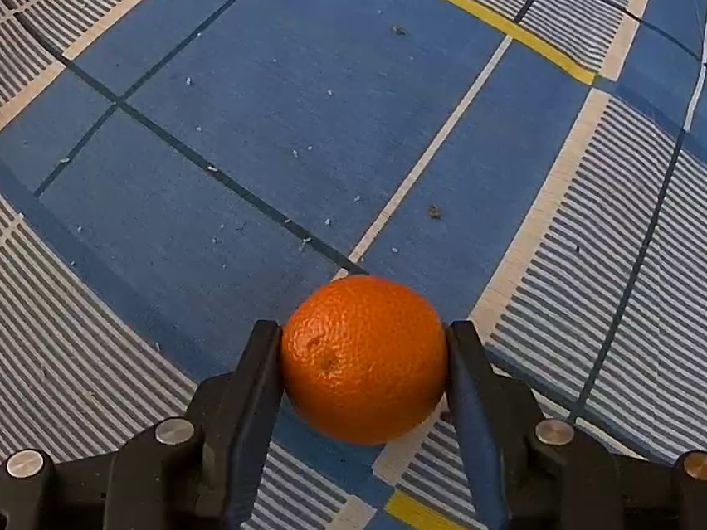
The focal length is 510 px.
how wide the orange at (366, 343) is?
0.036 m.
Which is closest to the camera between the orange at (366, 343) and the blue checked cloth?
The orange.
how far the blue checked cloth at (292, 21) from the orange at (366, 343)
0.123 m.
